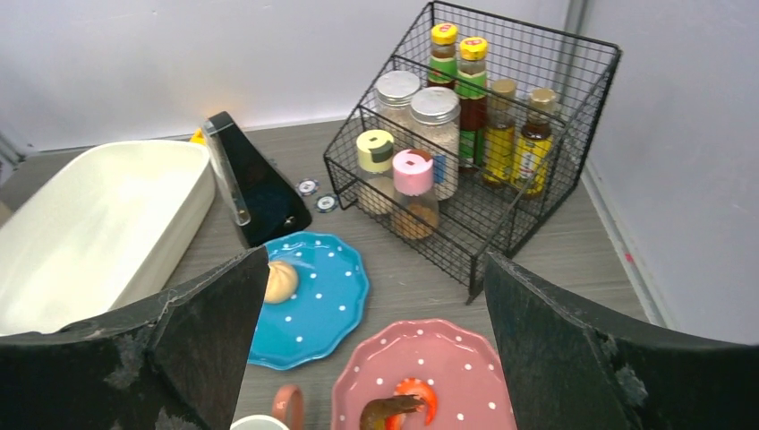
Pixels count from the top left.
In the pointing direction, the distance still to close between the jaws and the pink-lidded jar at (417, 167) is 0.242 m.
In the pointing direction, the distance still to close between the jaws and the blue plate at (307, 322) is 0.122 m.
The left-right offset of the pink-lidded jar at (417, 167) with respect to the end effector is 0.043 m right.
